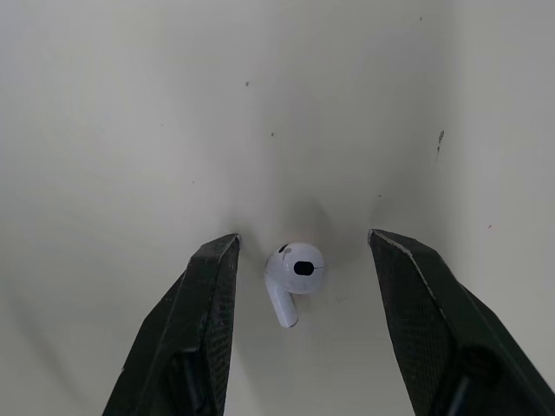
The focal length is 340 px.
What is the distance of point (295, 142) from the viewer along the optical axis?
0.100m

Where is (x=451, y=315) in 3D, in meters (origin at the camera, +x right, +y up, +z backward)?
(0.032, -0.019, -0.062)

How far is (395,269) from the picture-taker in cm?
8.4

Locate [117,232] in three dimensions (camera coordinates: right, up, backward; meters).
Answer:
(-0.051, -0.007, -0.107)

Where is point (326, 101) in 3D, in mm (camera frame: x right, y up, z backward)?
(14, 31, -96)

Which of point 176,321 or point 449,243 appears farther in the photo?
point 449,243

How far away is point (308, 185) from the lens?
10.4cm

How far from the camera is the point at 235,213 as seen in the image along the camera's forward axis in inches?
4.17

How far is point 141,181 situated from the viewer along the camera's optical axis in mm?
101

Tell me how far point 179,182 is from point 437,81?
0.267ft

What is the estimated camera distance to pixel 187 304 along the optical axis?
2.62 inches

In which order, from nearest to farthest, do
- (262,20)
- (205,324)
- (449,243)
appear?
1. (205,324)
2. (262,20)
3. (449,243)

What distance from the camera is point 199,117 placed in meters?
0.095

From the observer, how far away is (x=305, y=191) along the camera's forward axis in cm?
10.5

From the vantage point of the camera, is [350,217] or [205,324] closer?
[205,324]

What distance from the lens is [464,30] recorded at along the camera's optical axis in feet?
0.302

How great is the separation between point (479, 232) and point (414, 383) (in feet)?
0.209

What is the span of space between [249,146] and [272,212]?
2.2cm

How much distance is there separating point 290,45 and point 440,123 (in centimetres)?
5.0

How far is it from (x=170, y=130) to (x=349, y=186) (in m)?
0.056

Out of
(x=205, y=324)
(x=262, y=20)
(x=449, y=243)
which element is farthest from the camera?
(x=449, y=243)

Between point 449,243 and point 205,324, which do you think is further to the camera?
point 449,243
